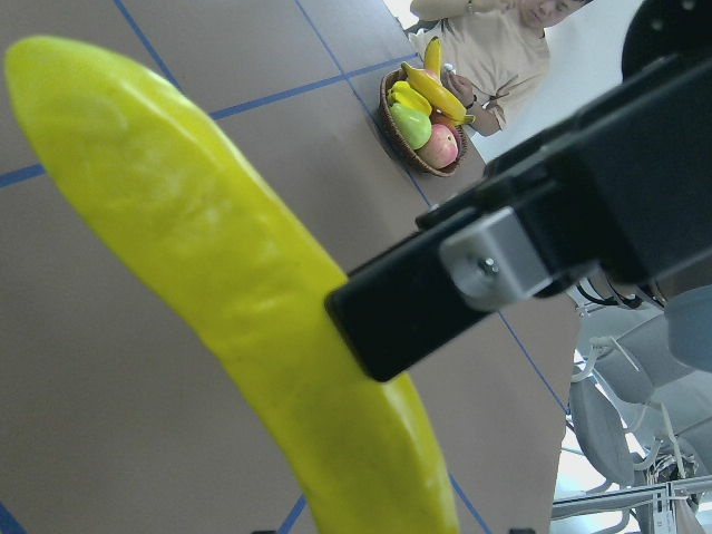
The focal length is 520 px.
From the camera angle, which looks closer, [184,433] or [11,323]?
[11,323]

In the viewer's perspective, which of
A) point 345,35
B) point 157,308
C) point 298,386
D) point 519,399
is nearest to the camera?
point 298,386

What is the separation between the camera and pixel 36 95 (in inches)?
4.60

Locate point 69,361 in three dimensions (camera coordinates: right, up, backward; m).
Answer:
(-0.227, -0.075, -0.410)

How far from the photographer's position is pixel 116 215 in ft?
0.40

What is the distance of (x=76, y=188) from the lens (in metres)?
0.12

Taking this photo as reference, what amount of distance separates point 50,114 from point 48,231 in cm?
37.7

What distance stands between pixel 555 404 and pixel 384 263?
3.416 ft

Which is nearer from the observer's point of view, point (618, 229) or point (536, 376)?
point (618, 229)

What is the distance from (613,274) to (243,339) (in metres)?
0.08

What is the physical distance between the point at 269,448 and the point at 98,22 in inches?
19.50

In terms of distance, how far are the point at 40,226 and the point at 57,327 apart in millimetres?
89

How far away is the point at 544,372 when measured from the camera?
1061 millimetres

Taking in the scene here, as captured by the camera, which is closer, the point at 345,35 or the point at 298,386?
the point at 298,386

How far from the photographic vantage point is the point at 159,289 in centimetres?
12.6

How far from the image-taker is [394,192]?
0.90 metres

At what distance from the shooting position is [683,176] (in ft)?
0.33

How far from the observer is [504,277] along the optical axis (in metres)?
0.11

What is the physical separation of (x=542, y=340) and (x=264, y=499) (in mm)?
799

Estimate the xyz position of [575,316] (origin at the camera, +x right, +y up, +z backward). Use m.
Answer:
(0.567, -0.127, -1.335)

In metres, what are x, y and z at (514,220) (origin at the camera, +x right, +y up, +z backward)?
(0.033, 0.010, -0.106)

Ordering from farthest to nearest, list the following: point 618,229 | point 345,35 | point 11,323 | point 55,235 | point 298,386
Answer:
point 345,35 > point 55,235 > point 11,323 > point 298,386 > point 618,229

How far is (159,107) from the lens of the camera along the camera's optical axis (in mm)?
119
